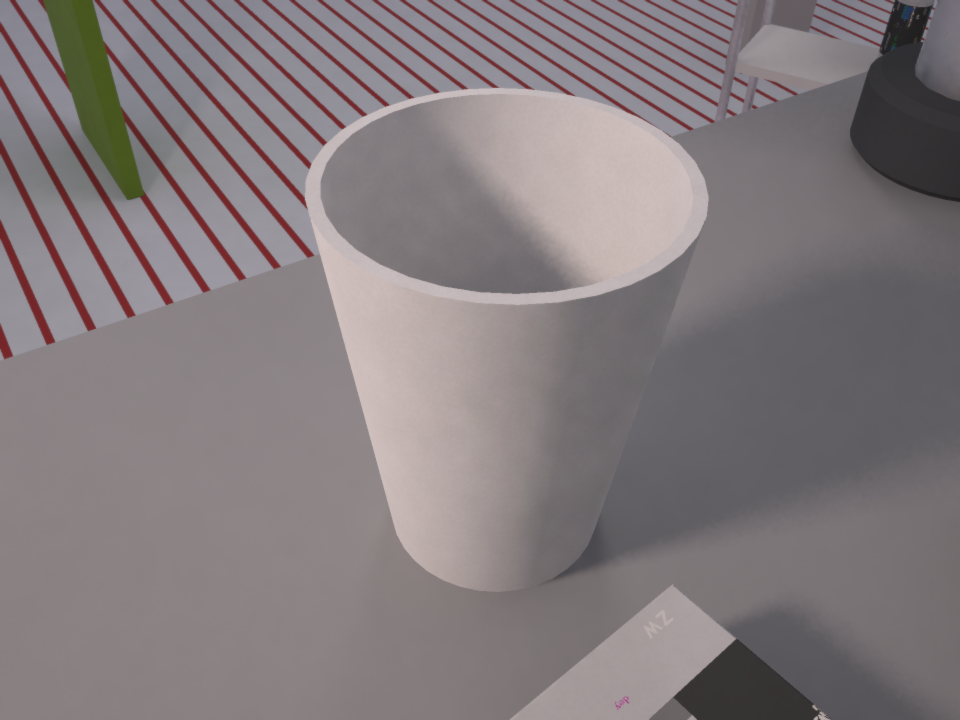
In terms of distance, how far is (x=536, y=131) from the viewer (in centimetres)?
22.1

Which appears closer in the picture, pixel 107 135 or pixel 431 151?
pixel 431 151

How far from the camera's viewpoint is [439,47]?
208.2 centimetres

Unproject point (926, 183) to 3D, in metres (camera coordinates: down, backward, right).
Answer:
(-0.071, -0.374, 0.179)

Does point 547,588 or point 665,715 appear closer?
point 665,715

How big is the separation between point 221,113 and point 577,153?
5.780 feet

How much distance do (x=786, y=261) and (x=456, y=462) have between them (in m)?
0.198

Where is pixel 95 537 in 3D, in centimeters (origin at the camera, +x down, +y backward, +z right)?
(4.7, -24.9, -10.2)

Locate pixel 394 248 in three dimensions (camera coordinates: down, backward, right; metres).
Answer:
(-0.027, -0.227, -0.021)

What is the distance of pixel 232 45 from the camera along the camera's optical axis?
207.5cm

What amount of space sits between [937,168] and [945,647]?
0.213 m

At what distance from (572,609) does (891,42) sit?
1.272 metres

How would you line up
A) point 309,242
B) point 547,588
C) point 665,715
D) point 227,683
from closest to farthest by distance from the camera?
point 665,715 → point 227,683 → point 547,588 → point 309,242

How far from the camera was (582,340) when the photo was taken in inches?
6.69

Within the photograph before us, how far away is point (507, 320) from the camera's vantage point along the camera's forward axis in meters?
0.162

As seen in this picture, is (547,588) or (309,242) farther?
(309,242)

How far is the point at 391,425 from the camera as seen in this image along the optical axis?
20.1 centimetres

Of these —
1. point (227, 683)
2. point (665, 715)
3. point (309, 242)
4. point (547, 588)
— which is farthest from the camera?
point (309, 242)

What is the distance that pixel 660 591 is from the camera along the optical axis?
0.784 feet

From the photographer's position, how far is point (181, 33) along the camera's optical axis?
211.8 centimetres

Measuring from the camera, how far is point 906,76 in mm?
382

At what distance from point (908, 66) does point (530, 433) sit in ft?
0.971

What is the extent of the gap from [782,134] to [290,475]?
27.6cm
